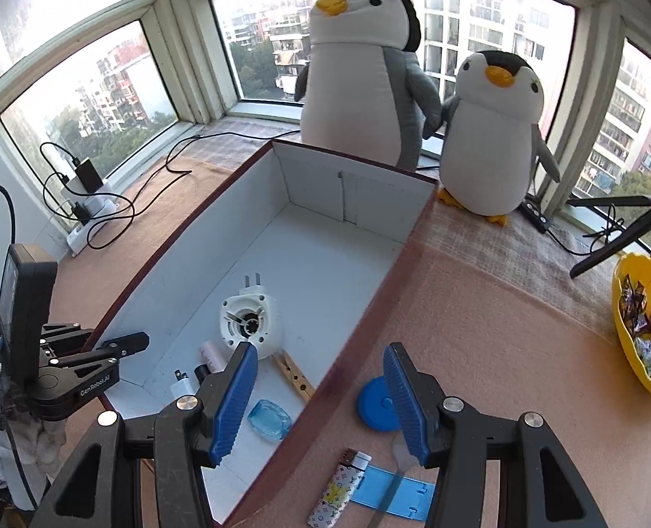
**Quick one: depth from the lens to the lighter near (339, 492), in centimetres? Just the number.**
17.6

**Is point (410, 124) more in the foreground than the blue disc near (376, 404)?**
No

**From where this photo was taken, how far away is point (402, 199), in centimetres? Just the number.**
27.1

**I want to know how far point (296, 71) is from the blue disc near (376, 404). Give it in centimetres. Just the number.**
56.7

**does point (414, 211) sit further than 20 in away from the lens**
No

